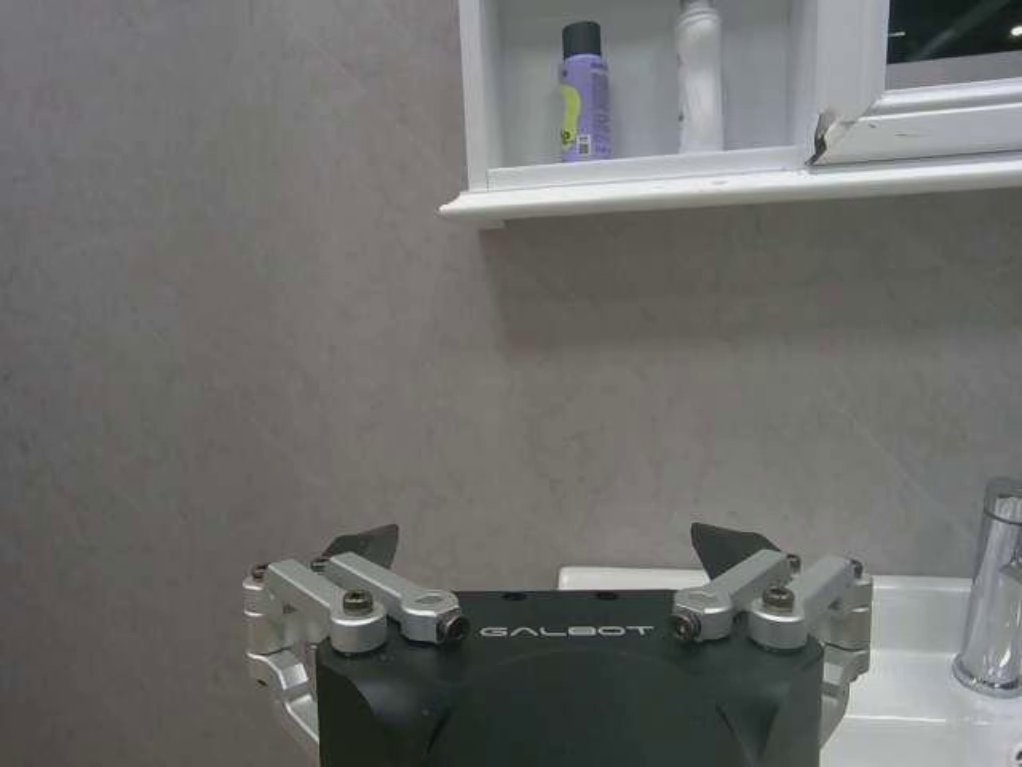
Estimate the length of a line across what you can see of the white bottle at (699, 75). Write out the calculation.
Physical span ≈ 3.6 cm
Endpoints: (678, 76), (721, 75)
Span in the image = √((721 - 678)² + (76 - 75)²) = 43 px
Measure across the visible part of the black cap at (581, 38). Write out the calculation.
Physical span ≈ 3.3 cm
Endpoints: (562, 41), (600, 37)
Span in the image = √((600 - 562)² + (41 - 37)²) = 38 px
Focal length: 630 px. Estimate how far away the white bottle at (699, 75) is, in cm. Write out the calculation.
Distance from the camera = focal length · physical span / span in the image = 630 · 3.6 / 43 = 52.7 cm
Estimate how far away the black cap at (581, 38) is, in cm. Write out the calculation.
Distance from the camera = focal length · physical span / span in the image = 630 · 3.3 / 38 = 54.7 cm
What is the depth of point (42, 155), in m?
0.731
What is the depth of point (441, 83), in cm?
63.4
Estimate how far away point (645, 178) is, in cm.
51.1
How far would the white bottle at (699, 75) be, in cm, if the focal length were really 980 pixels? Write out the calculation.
Distance from the camera = focal length · physical span / span in the image = 980 · 3.6 / 43 = 82.0 cm
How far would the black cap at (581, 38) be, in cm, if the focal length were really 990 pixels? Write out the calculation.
Distance from the camera = focal length · physical span / span in the image = 990 · 3.3 / 38 = 86.0 cm
